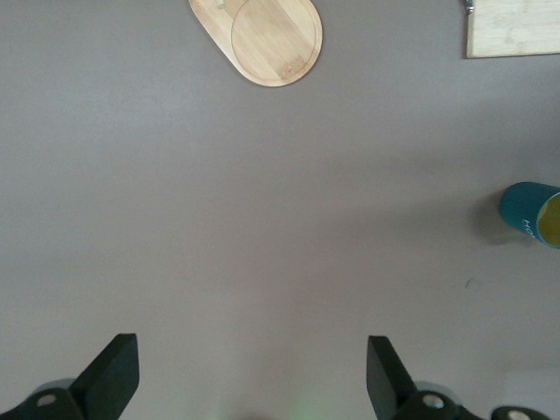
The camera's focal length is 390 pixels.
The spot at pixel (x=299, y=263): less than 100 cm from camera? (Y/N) Y.
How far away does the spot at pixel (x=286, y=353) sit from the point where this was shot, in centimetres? 67 cm.
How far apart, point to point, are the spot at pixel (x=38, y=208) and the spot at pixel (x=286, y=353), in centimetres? 47 cm.
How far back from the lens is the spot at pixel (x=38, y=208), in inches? 24 in.
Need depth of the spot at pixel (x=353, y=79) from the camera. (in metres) 0.57 m.
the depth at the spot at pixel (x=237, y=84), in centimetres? 57 cm.
